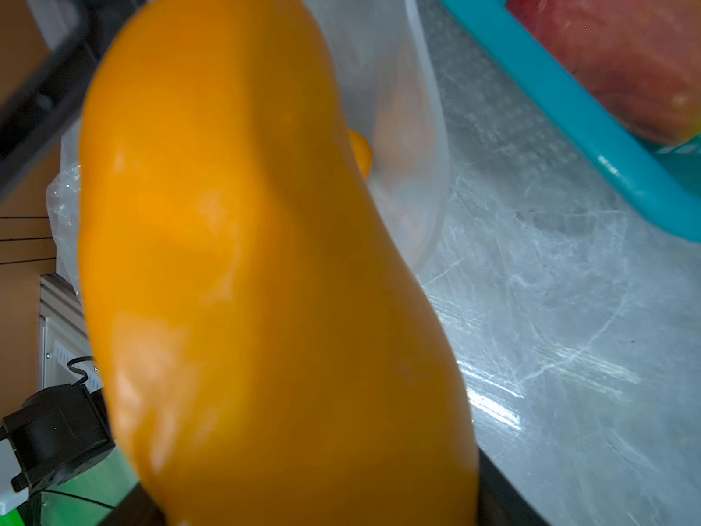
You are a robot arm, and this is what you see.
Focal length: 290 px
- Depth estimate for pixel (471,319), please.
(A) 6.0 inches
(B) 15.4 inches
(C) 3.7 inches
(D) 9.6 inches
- D
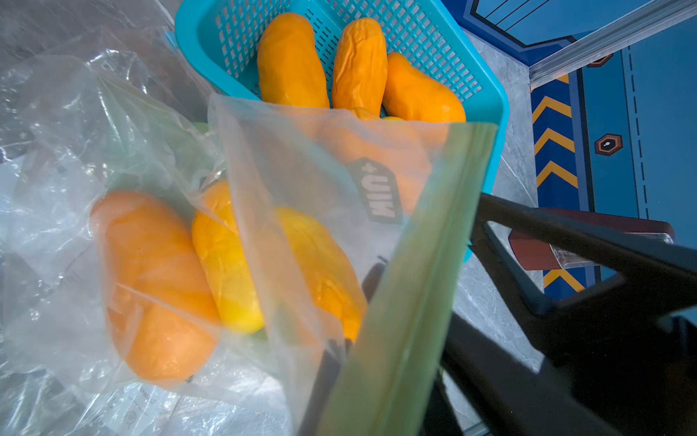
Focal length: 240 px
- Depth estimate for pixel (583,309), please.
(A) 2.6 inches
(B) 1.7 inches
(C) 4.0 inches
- C
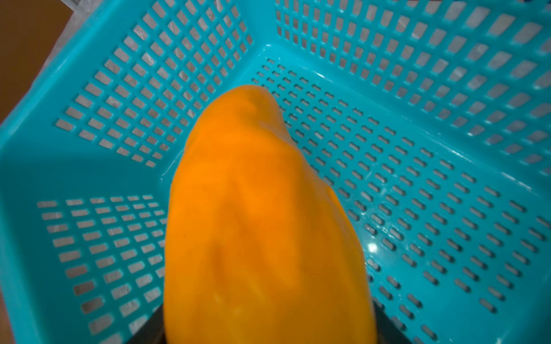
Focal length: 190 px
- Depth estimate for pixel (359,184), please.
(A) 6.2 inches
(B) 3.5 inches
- A
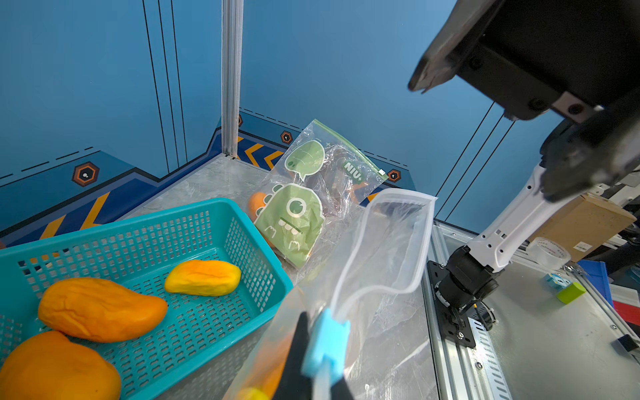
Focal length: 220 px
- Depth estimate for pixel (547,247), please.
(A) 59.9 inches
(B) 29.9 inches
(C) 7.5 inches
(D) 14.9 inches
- B
